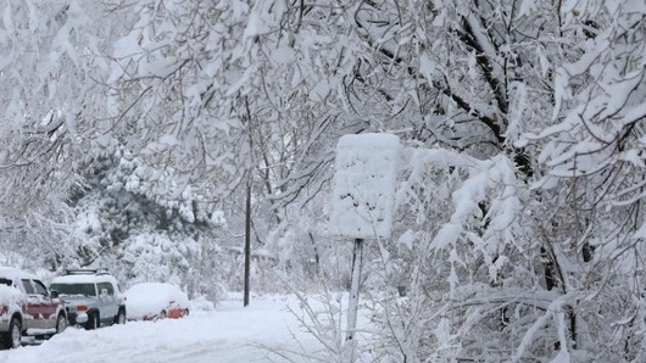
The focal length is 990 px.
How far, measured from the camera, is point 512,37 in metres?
10.7

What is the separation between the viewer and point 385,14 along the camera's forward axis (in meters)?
9.73

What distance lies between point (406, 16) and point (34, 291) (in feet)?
59.7

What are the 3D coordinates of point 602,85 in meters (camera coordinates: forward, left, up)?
(5.27, -1.47, 0.51)

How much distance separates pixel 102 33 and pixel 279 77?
258cm

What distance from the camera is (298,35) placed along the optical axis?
742 centimetres

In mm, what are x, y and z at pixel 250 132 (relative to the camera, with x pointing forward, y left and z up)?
(7966, 587, 399)

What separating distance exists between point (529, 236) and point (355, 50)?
2377mm

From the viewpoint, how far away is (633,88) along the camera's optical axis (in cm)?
523

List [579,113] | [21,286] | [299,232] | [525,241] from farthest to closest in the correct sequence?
1. [21,286]
2. [299,232]
3. [525,241]
4. [579,113]

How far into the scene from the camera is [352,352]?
7.56m

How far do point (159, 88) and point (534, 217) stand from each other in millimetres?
3373

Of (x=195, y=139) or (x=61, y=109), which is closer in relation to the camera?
(x=195, y=139)

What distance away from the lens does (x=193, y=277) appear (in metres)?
45.6

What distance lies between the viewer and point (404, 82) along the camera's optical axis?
30.7 ft

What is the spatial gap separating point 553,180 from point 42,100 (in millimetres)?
5629

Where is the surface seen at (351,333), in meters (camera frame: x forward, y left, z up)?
(7.56, -0.22, -1.16)

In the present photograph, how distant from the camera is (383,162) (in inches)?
304

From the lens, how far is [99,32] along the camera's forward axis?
926 centimetres

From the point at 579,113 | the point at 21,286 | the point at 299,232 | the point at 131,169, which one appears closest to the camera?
the point at 579,113

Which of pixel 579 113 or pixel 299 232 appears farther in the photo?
pixel 299 232

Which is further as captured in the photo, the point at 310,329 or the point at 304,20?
the point at 304,20

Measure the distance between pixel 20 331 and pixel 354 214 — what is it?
17.2 metres
